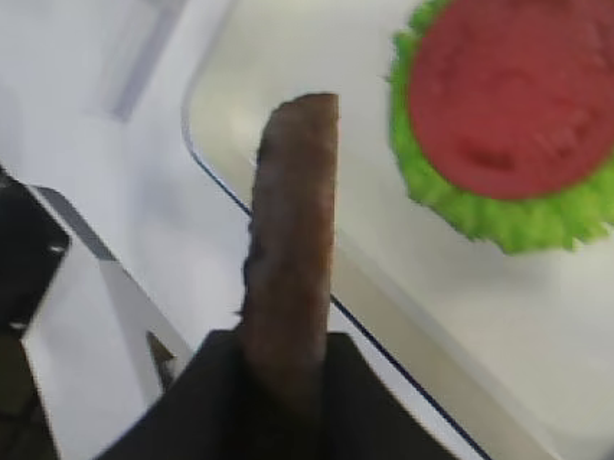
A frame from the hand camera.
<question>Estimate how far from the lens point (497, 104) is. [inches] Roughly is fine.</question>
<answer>10 inches.</answer>
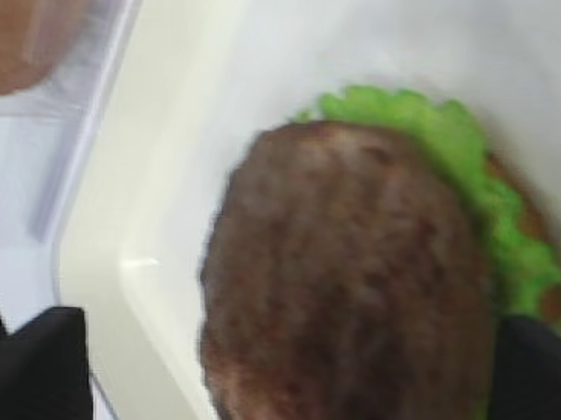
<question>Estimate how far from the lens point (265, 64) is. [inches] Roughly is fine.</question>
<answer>9 inches.</answer>
